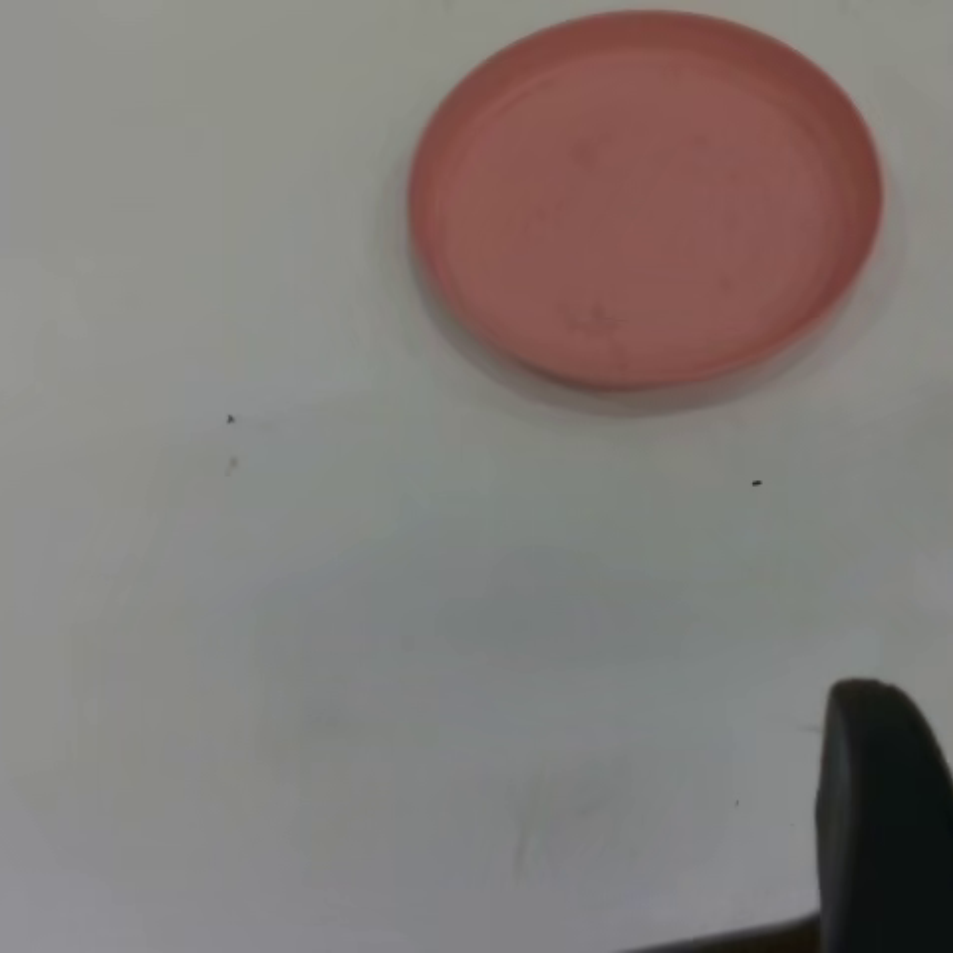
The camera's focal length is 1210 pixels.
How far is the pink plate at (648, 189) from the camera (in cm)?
50.4
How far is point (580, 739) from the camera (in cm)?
42.6
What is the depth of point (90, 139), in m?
0.559
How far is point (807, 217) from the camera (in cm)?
51.3
